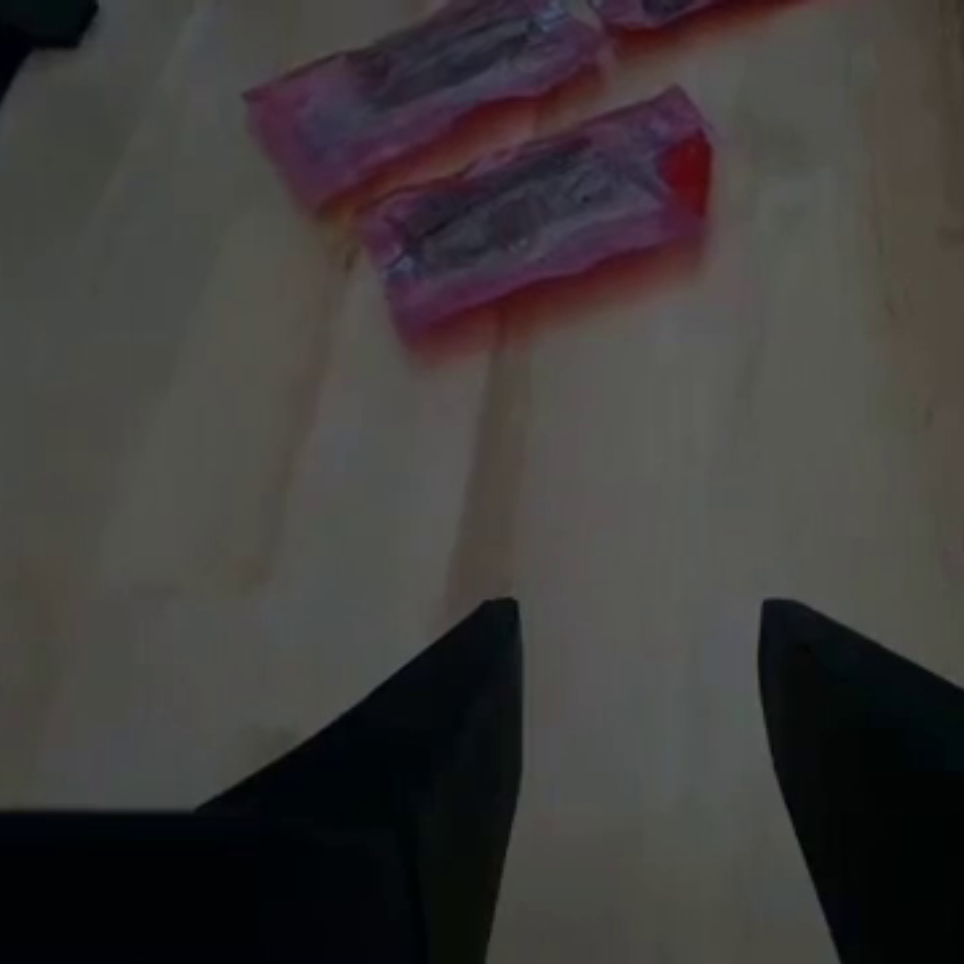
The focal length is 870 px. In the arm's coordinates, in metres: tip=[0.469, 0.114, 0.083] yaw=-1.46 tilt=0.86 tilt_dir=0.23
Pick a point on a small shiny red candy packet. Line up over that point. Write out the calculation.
Small shiny red candy packet: at (593, 196)
Spot straight below the gripper: (669, 768)
Gap right in the image ≈ -0.014 m
Gap up in the image ≈ 0.158 m
Image right, in the arm's axes = (cos(yaw), sin(yaw)) = (cos(-1.46), sin(-1.46)) = (0.111, -0.994)
Image up, in the arm's axes = (-sin(yaw), cos(yaw)) = (0.994, 0.111)
Move = gap right × image right + gap up × image up = -0.014 × (0.111, -0.994) + 0.158 × (0.994, 0.111) = (0.155, 0.031) m
New position = tip + move = (0.469, 0.114) + (0.155, 0.031) = (0.624, 0.145) m
Length of the move = √(0.155² + 0.031²) = 0.158 m
Lined up before moving (within 0.02 m)? 0.158 ≥ 0.02, so no
